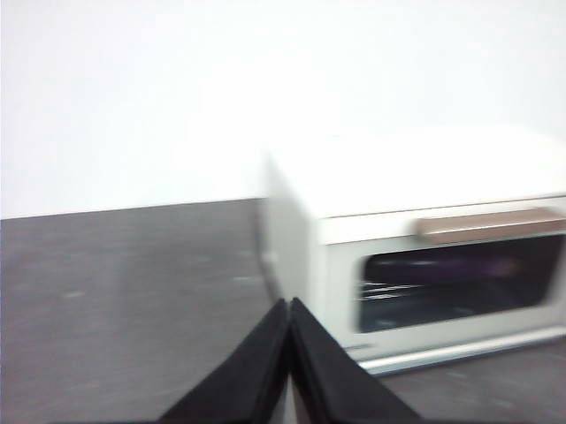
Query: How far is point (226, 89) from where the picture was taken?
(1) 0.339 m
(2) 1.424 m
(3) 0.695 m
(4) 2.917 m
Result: 3
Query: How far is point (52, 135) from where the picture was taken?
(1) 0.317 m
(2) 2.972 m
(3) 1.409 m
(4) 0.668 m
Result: 4
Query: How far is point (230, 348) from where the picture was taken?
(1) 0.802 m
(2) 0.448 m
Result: 2
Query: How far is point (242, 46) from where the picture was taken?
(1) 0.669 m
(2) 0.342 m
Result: 1
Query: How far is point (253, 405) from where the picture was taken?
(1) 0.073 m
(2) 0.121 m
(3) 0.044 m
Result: 1
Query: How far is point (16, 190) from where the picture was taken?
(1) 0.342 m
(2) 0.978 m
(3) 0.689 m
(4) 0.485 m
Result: 3
